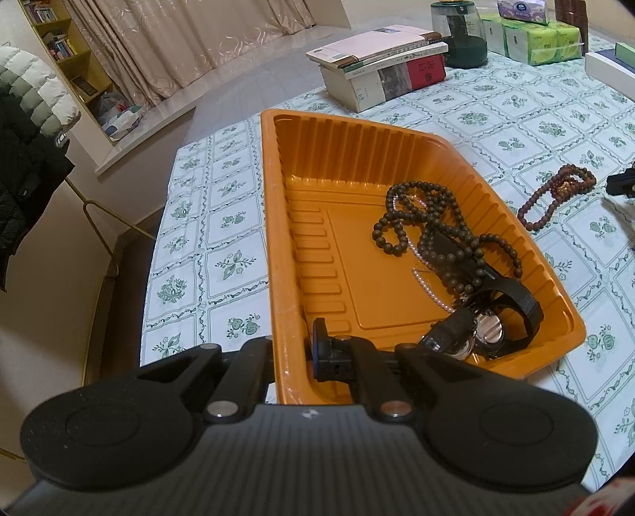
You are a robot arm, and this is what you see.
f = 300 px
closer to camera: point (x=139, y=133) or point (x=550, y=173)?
point (x=550, y=173)
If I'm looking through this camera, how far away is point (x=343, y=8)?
roughly 97.8 centimeters
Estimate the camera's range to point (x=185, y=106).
roughly 113.8 centimeters
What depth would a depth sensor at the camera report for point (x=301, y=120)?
roughly 25.6 centimeters
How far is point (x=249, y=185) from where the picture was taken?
roughly 43.8 centimeters
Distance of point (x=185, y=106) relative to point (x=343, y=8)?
roughly 84.0 centimeters
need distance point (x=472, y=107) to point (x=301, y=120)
roughly 31.5 centimeters
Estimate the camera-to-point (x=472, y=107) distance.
roughly 38.1 centimeters
